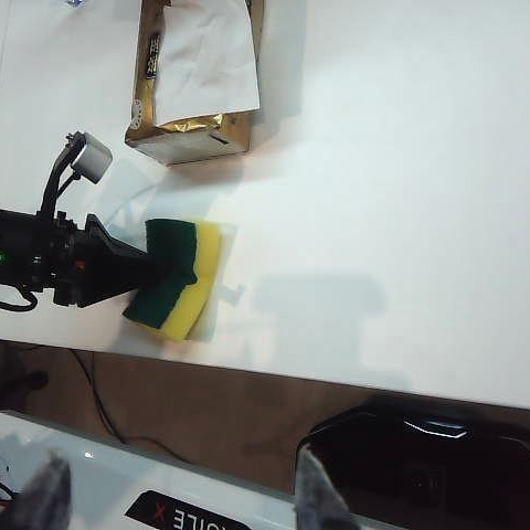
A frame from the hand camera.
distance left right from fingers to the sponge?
Left by 2.0 inches
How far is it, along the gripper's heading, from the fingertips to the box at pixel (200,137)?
12.7 inches
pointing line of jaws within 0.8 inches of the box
Nope
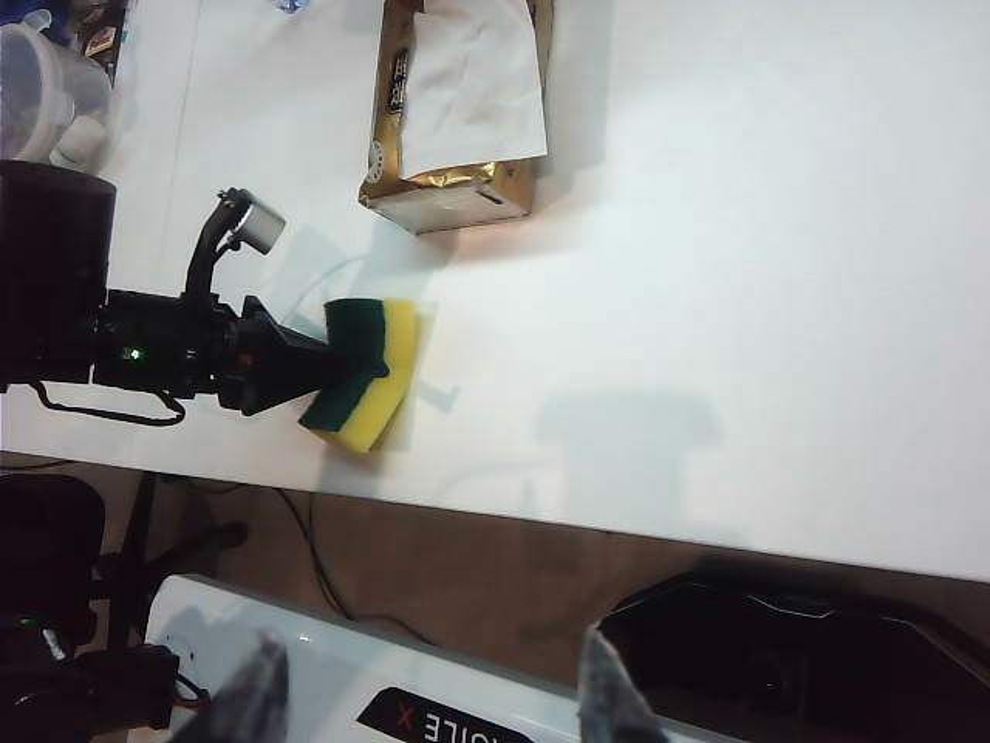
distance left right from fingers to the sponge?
Left by 3.2 inches
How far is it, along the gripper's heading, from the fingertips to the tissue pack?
12.8 inches
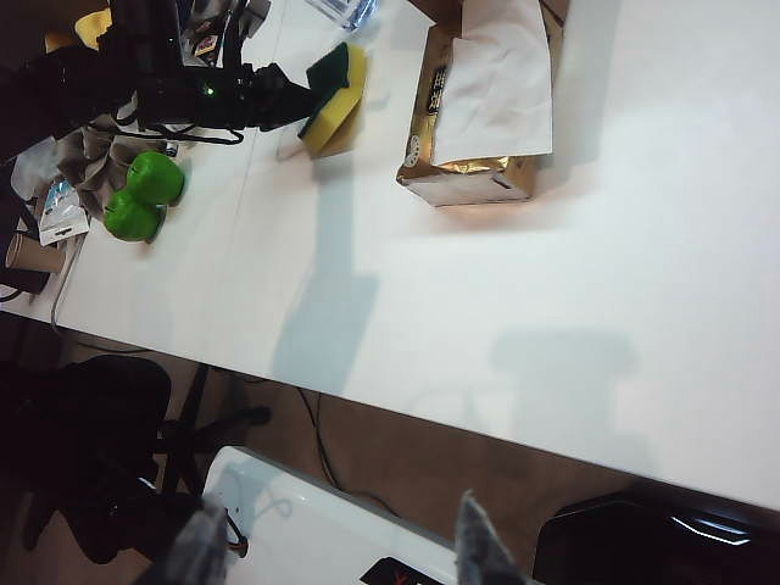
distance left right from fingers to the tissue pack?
Right by 2.8 inches
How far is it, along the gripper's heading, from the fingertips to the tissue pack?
12.4 inches
